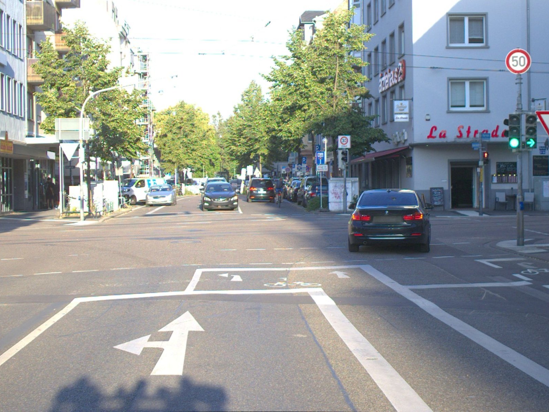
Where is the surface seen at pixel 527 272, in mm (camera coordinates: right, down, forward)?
(4352, 1131, 20321)

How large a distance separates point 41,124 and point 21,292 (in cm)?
4934

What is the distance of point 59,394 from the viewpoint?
8593 millimetres

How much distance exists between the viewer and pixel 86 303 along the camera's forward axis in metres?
15.1

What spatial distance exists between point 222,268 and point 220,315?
7216mm

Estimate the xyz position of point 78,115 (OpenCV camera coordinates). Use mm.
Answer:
(-8365, -3837, 49943)

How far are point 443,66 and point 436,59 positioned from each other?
19.1 inches

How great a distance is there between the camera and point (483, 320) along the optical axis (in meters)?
13.6

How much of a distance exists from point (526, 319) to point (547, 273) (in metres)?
6.45

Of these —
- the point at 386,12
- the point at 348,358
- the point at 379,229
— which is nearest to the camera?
the point at 348,358

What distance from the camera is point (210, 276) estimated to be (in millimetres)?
19017

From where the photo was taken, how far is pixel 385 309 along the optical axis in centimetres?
1453

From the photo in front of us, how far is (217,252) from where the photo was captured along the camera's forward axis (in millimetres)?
24538

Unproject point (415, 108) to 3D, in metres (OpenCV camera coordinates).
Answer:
(6.78, -4.67, 56.89)

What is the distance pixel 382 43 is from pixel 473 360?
63.2 metres

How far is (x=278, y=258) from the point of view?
2330 cm

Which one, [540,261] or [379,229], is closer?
[540,261]

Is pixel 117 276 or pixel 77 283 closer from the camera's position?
pixel 77 283

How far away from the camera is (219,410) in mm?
7820

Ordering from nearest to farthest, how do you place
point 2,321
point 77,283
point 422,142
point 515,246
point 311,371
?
point 311,371, point 2,321, point 77,283, point 515,246, point 422,142

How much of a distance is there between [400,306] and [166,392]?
22.5 ft

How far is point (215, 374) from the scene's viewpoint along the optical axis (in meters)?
9.25

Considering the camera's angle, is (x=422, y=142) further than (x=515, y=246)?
Yes
